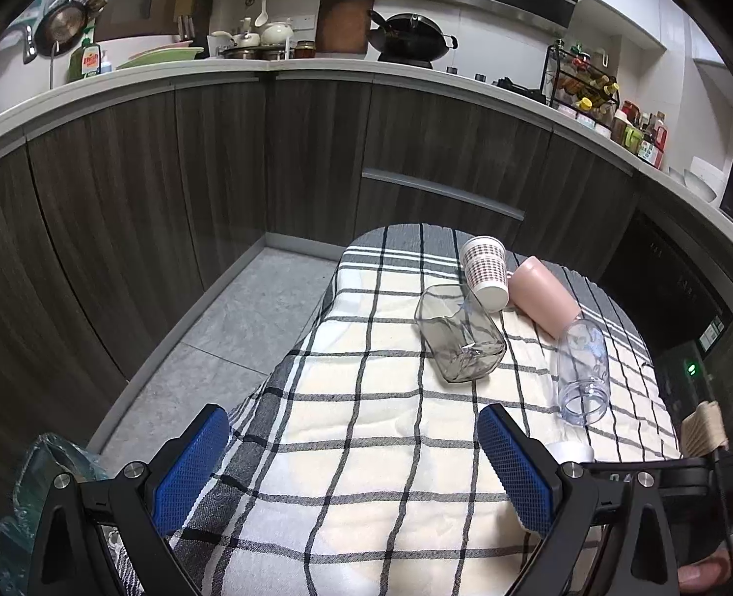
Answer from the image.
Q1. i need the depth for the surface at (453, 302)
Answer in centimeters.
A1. That's 30.2 cm.

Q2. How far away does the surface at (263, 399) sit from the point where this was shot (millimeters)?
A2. 244 mm from the camera.

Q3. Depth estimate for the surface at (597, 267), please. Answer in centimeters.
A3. Approximately 94.1 cm.

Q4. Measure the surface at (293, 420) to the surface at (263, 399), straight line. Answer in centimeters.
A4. roughly 3.3 cm

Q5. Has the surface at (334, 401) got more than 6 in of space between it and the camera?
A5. yes

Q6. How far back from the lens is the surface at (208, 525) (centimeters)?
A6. The surface at (208, 525) sits about 14.6 cm away.

